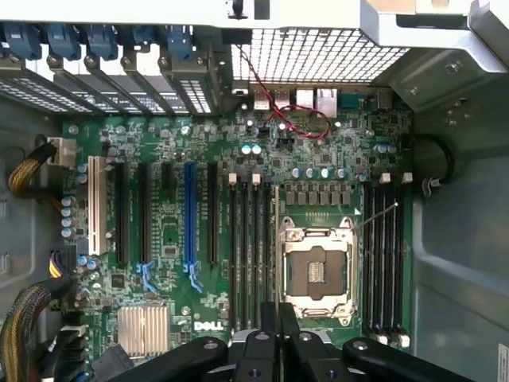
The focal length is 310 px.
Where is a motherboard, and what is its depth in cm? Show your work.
Position in the image: (199, 219)
Endpoints: (64, 240), (411, 223)
Apparent size = sqrt((411 - 64)^2 + (240 - 223)^2) = 347 px
Real size: about 32.2 cm
Distance = focal length * real size / apparent size = 310 * 32.2 / 347 = 28.8 cm
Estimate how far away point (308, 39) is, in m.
0.159
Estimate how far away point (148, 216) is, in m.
0.285
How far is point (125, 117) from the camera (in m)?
0.284
